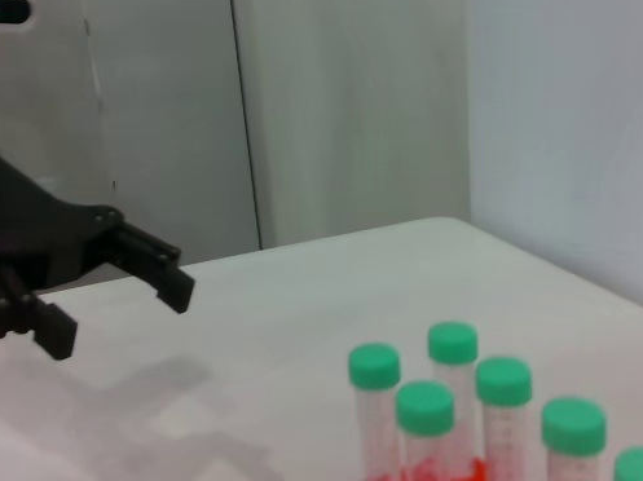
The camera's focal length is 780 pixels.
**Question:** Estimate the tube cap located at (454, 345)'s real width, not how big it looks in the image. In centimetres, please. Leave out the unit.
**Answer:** 1.9

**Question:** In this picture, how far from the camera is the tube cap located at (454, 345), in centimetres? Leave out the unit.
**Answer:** 31.7

